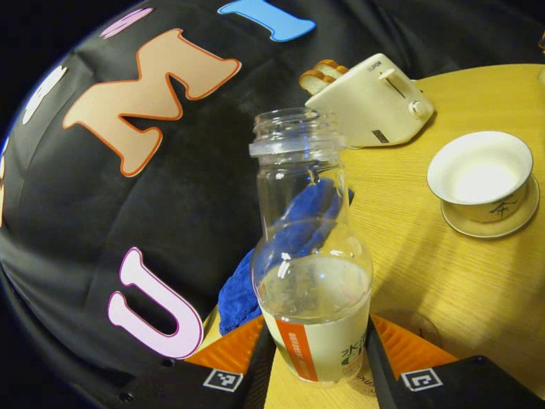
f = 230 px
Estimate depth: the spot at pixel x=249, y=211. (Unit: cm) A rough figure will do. 51
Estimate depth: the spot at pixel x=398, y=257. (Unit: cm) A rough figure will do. 17
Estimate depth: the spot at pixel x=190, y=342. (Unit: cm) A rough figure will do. 42
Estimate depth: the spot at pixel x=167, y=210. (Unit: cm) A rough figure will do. 45
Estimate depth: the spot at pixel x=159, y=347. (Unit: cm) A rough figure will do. 40
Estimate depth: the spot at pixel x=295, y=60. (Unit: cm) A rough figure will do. 44
